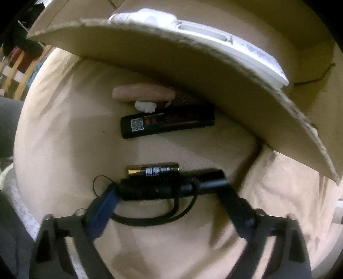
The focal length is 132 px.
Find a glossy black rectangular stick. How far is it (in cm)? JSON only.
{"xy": [167, 125], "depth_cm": 10.1}
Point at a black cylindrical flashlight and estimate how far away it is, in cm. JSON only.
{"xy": [171, 184], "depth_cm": 9.4}
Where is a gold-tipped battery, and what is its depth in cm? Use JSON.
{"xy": [153, 169], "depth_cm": 10.0}
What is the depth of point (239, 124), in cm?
10.5
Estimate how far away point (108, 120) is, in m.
0.11
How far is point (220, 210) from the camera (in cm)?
10.1
